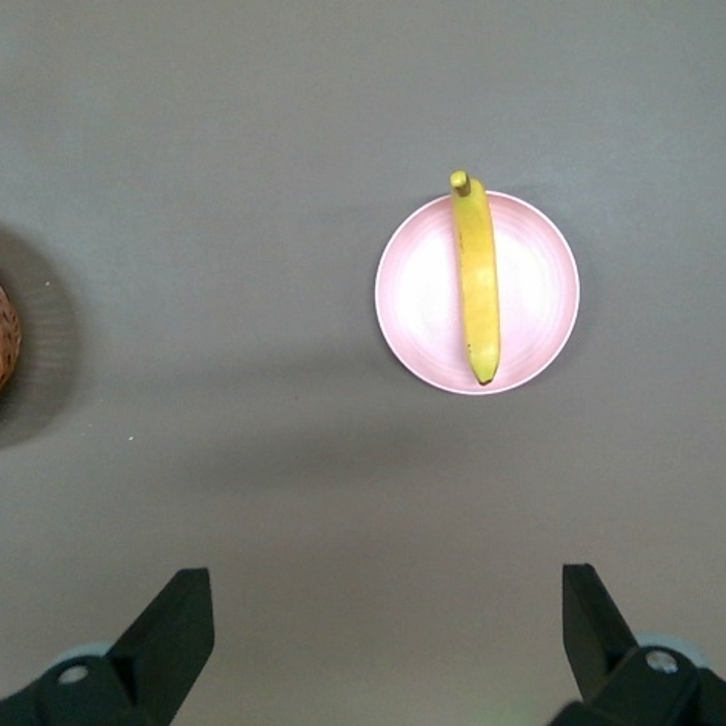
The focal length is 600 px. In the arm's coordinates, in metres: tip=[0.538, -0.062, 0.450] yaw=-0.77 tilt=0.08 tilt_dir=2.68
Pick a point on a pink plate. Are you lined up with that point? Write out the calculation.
Pink plate: pixel (417, 302)
Spot straight below the gripper: (447, 356)
Offset right in the picture ≈ -0.029 m
Offset up in the picture ≈ 0.054 m
Picture right, in the arm's axes = (cos(yaw), sin(yaw)) = (cos(-0.77), sin(-0.77)) = (0.718, -0.696)
Picture up, in the arm's axes = (-sin(yaw), cos(yaw)) = (0.696, 0.718)
Move = offset right * picture right + offset up * picture up = -0.029 * (0.718, -0.696) + 0.054 * (0.696, 0.718) = (0.017, 0.059) m
Target = tip + move = (0.538, -0.062) + (0.017, 0.059) = (0.555, -0.003) m
Distance to move = sqrt(0.017^2 + 0.059^2) = 0.061 m
Lined up (within 0.02 m)? 0.061 >= 0.02, so no
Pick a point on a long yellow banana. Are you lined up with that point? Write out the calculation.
Long yellow banana: pixel (472, 214)
Spot straight below the gripper: (447, 356)
Offset right in the picture ≈ 0.026 m
Offset up in the picture ≈ 0.133 m
Picture right, in the arm's axes = (cos(yaw), sin(yaw)) = (cos(-0.77), sin(-0.77)) = (0.718, -0.696)
Picture up, in the arm's axes = (-sin(yaw), cos(yaw)) = (0.696, 0.718)
Move = offset right * picture right + offset up * picture up = 0.026 * (0.718, -0.696) + 0.133 * (0.696, 0.718) = (0.111, 0.077) m
Target = tip + move = (0.538, -0.062) + (0.111, 0.077) = (0.649, 0.015) m
Distance to move = sqrt(0.111^2 + 0.077^2) = 0.135 m
Lined up (within 0.02 m)? 0.135 >= 0.02, so no
